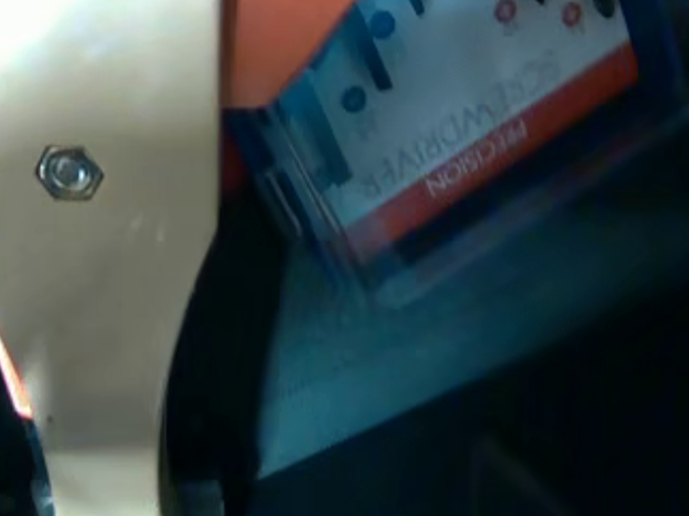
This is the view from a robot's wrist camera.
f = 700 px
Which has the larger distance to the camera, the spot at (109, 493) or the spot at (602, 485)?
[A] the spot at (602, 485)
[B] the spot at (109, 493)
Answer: [A]
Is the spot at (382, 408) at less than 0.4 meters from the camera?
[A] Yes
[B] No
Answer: [A]
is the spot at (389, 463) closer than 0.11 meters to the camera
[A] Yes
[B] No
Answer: [B]
